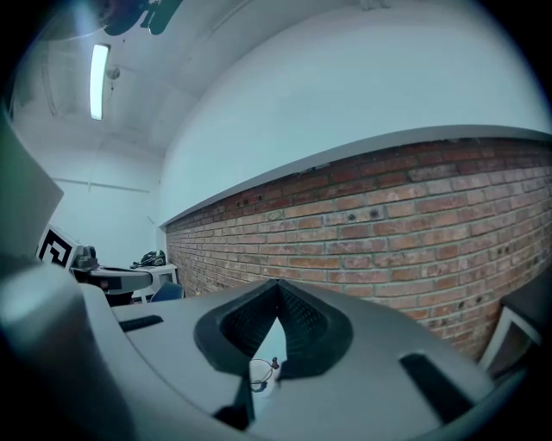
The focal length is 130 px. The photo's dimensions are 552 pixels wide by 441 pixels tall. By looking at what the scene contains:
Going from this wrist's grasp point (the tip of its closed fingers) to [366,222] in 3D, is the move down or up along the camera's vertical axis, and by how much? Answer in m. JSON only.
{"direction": "up", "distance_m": 0.036}

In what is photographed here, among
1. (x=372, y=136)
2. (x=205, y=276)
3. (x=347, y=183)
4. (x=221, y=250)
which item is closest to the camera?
(x=372, y=136)

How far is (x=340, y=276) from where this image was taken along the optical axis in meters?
0.464

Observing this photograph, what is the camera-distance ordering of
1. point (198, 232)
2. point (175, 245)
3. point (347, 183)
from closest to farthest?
point (347, 183), point (198, 232), point (175, 245)

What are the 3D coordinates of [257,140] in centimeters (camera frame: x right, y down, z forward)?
(-9.4, -36.6, 56.2)

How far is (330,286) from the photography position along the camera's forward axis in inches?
18.88

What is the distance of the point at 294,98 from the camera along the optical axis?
1.498 ft

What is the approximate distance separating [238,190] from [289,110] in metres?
0.489

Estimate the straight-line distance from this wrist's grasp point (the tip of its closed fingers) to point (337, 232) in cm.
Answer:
45.0

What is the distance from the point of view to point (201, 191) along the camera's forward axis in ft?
2.811

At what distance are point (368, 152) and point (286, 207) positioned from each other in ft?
1.394

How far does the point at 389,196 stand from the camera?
0.382m

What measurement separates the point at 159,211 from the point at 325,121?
280.0cm

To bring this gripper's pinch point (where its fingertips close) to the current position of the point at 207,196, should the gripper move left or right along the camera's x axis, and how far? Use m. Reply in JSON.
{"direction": "left", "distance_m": 0.455}

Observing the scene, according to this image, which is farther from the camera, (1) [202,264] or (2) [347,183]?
(1) [202,264]

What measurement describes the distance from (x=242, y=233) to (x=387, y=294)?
776 millimetres

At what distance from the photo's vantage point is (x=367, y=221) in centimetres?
42.5

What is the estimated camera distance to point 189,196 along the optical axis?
39.40 inches

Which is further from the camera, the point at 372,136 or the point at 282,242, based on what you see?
the point at 282,242

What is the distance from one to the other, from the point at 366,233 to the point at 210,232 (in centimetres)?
106.9

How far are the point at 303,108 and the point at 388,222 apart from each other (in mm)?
547

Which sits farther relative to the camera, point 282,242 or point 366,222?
point 282,242

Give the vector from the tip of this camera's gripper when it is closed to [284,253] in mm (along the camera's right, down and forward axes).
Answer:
(40, 119, 507)

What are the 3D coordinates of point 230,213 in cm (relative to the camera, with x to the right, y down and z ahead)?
(-31.9, -3.3, 86.4)

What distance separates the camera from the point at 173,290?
75.5 cm

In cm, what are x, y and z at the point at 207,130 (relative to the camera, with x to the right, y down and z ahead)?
(-60.2, -75.7, 92.3)

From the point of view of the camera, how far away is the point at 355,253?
1.446 feet
